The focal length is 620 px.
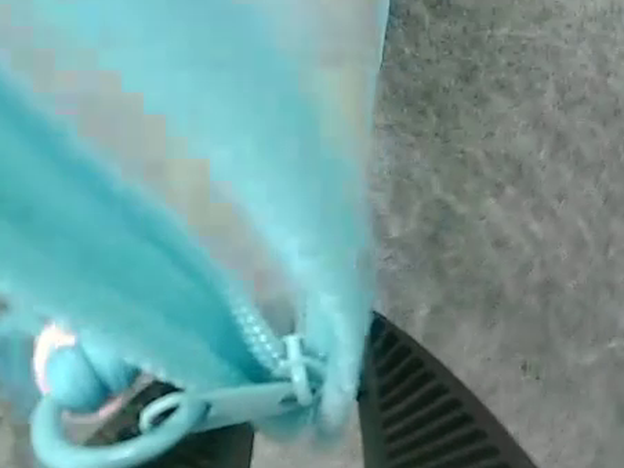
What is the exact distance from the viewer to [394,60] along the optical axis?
0.214 meters

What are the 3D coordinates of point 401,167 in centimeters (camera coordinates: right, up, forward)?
(3.1, 2.3, 21.4)

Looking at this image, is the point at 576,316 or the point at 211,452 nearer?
the point at 211,452

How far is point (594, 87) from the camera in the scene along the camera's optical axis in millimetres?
219

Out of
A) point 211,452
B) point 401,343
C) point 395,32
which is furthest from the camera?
point 395,32

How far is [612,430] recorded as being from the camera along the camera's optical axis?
0.218 meters

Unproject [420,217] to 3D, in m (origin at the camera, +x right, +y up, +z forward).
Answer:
(0.038, 0.006, 0.215)

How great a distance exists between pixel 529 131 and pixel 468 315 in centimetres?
6.9

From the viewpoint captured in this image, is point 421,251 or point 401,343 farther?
point 421,251

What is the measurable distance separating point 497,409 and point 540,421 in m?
0.016

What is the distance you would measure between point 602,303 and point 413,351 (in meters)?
0.135

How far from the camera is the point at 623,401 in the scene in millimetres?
219

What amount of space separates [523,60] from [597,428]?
0.441 ft

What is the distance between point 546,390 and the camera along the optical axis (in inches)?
8.54

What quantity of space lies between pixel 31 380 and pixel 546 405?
17.3 centimetres

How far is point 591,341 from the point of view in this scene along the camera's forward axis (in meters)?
0.218

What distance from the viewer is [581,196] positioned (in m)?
0.219

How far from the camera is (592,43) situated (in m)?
0.220

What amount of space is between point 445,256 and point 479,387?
4.8 centimetres

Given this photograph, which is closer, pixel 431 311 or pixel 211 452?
pixel 211 452

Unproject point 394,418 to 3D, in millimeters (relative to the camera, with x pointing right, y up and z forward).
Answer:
(13, -30, 100)

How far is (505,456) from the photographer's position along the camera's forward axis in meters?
0.089

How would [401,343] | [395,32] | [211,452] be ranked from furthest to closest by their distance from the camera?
[395,32], [401,343], [211,452]
